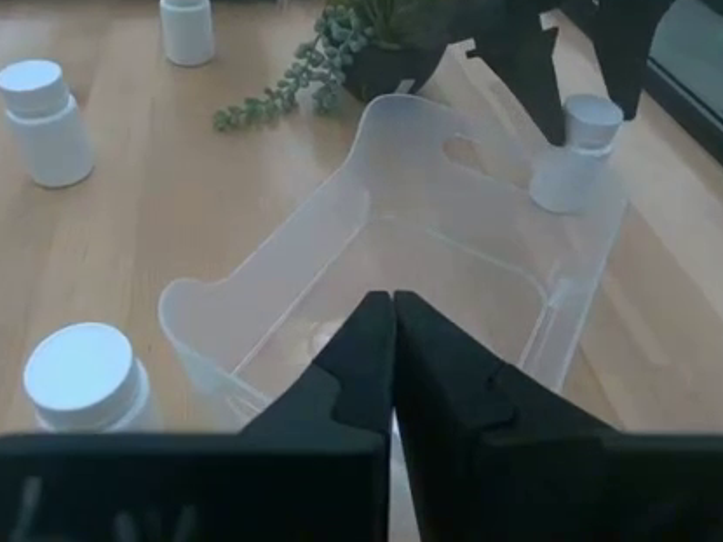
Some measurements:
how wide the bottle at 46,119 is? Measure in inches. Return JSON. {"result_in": 1.5}
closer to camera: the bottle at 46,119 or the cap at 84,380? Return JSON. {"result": "cap"}
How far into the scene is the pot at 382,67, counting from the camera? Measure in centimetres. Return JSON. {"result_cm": 41.8}
